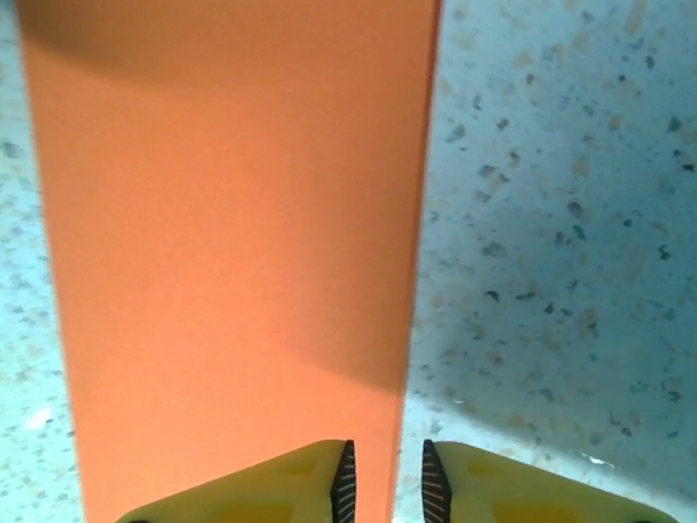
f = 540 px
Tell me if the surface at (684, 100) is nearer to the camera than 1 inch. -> No
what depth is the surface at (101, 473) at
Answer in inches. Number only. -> 6.3
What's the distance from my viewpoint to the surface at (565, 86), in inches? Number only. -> 3.1
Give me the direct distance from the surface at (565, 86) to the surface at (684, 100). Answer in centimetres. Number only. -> 1.7
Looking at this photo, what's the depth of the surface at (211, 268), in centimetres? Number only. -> 11.9
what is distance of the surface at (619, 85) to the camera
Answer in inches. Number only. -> 3.0
